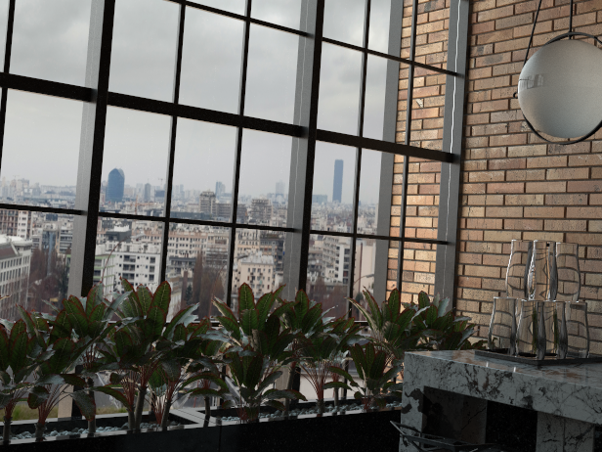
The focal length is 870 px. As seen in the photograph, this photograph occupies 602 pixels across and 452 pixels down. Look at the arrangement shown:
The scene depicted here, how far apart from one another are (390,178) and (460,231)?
2.03 feet

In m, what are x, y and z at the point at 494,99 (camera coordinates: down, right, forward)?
(-0.78, 1.18, 5.27)

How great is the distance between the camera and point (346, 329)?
4.57 meters

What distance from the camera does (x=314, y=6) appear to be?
4.69m

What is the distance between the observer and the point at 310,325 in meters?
4.19

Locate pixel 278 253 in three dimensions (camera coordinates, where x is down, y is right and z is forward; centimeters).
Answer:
(15, -12, 464)

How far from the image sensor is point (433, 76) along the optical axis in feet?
17.6

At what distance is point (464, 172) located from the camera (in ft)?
17.8

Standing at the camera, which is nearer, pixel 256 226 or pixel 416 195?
pixel 256 226

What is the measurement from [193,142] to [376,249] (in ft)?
4.50

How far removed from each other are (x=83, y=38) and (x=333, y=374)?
2086 mm

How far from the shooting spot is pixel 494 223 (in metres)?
5.21

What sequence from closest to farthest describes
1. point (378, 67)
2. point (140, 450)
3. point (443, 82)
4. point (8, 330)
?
point (140, 450) < point (8, 330) < point (378, 67) < point (443, 82)

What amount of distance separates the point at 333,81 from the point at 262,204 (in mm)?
853

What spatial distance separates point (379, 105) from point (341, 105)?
30cm

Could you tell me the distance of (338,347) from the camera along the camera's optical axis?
433cm

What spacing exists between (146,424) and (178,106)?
4.94 ft

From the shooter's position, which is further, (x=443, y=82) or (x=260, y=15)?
(x=443, y=82)

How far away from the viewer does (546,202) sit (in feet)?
16.1

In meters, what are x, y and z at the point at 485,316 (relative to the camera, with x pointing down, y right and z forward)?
(0.54, 1.11, 5.22)

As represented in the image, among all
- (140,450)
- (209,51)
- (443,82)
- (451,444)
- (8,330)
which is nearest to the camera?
(451,444)

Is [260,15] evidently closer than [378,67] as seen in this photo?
Yes

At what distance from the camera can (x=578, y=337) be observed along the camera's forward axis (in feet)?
10.1
